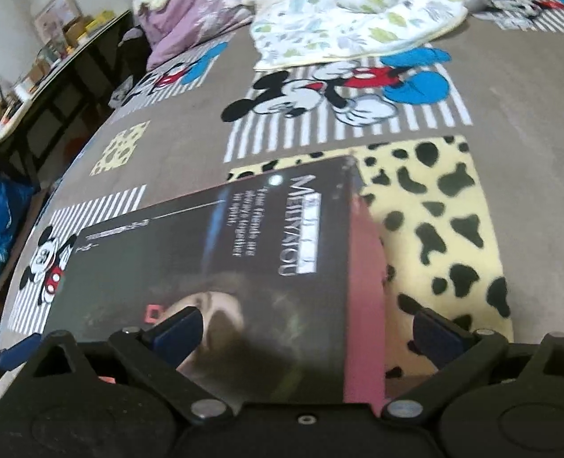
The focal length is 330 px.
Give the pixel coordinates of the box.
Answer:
(226,268)

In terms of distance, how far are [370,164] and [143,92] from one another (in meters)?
0.776

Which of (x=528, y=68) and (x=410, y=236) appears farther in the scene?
(x=528, y=68)

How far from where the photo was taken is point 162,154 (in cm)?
56.9

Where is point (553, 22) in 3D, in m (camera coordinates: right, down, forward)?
(0.546, -0.438, 0.405)

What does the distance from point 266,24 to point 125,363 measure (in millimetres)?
830

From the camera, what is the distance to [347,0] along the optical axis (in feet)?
1.856

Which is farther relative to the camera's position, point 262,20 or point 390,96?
point 262,20

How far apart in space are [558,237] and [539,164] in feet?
0.309

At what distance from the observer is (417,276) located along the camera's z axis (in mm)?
270

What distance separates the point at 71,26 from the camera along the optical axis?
1315 millimetres

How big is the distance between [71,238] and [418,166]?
23.43 inches

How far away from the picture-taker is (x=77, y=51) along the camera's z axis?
3.810 ft

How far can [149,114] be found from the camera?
721 mm

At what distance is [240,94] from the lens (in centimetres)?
58.4

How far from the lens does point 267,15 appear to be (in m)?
0.726

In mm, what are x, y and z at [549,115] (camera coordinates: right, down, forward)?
(335, -148, 299)

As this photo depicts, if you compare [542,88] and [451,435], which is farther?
[542,88]
